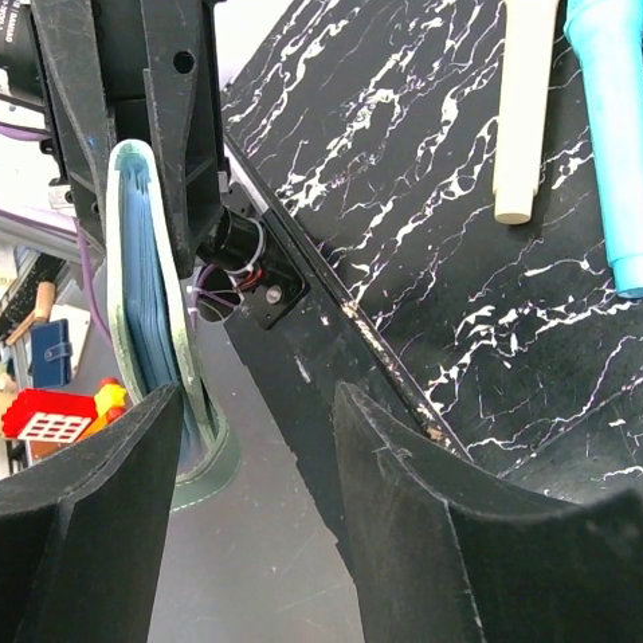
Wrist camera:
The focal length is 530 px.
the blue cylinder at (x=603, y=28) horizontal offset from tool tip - 0.231 m right
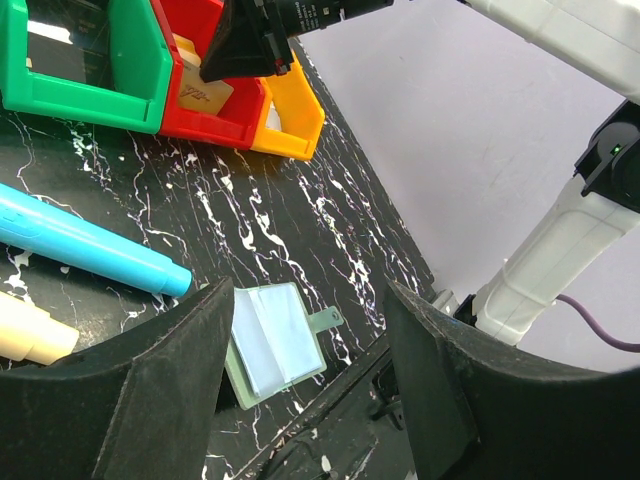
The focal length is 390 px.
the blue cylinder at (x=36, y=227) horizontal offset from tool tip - 0.175 m left
